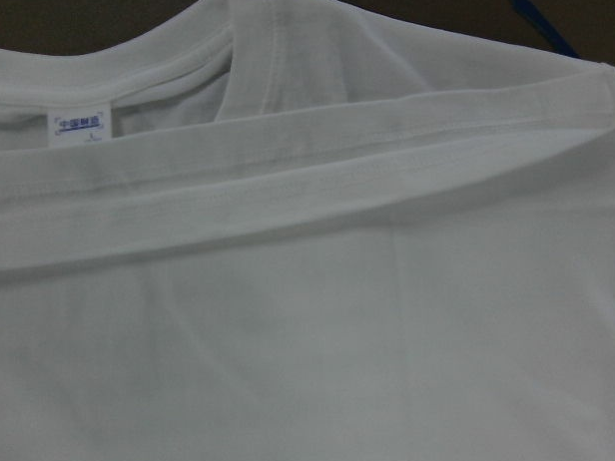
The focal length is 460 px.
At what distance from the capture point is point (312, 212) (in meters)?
0.24

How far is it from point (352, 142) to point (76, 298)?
0.535ft

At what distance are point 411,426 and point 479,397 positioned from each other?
0.04 m

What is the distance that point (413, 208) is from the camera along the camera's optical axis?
24.3 cm

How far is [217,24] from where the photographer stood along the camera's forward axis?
0.24m

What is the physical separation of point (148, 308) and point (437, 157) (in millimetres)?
170

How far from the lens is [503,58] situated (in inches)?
9.53

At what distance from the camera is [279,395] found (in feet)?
0.79

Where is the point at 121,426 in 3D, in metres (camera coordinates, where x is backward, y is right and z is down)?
(-0.239, -0.096, 0.101)

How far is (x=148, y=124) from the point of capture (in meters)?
0.24

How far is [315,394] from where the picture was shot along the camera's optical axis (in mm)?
242

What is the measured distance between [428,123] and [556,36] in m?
0.08

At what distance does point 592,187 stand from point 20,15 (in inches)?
12.19

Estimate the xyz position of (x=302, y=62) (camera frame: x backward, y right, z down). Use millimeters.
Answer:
(-239, -3, -87)

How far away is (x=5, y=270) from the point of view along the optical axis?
0.23m

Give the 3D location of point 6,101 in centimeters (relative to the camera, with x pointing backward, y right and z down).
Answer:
(-22.9, -14.9, -6.4)

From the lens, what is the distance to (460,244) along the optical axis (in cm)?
24.4

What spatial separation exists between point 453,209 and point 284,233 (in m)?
0.09
